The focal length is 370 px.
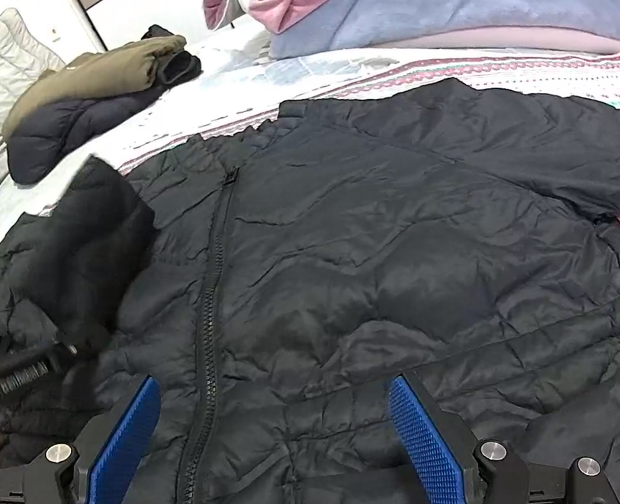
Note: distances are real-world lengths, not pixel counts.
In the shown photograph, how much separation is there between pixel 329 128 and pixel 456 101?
135 millimetres

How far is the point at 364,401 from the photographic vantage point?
173 mm

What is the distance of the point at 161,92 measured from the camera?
773mm

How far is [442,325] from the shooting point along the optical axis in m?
0.19

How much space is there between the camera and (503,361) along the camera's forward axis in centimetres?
16.3

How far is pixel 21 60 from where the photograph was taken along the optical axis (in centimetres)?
98.3

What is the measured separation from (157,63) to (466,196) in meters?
0.82

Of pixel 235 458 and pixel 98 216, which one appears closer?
pixel 235 458

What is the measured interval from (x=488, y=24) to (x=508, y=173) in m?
0.41

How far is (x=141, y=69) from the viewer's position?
726 millimetres

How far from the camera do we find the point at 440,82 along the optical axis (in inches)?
14.18

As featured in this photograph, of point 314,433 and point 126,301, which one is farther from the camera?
point 126,301

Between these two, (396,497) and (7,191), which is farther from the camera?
(7,191)

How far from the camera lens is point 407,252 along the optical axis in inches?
8.59

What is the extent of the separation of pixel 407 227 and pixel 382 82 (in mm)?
332

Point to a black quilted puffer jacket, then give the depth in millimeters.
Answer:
[394,280], 210 millimeters

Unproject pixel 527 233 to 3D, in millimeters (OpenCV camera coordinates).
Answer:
(138, -13, 202)

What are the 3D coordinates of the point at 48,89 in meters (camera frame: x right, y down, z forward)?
(-0.700, -0.465, 0.744)
